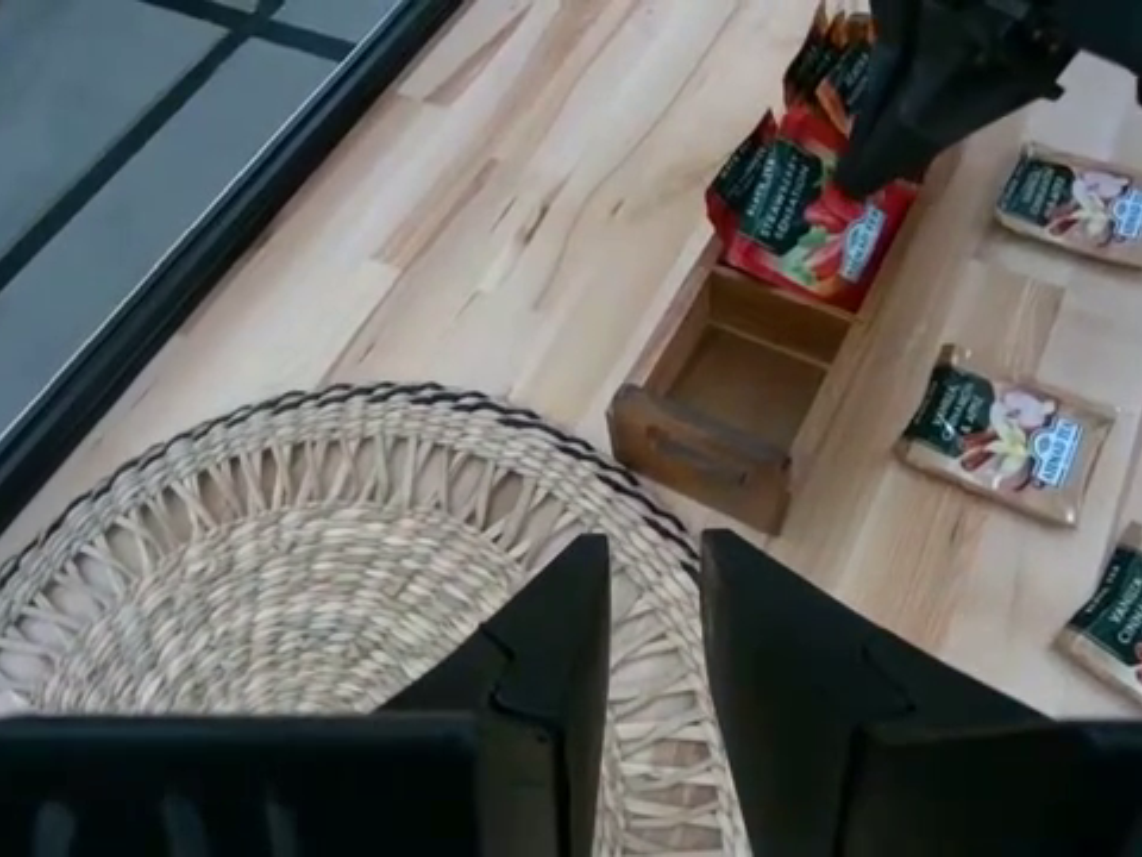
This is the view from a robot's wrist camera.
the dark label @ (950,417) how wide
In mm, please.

28 mm

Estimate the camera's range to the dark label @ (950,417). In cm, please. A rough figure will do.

33 cm

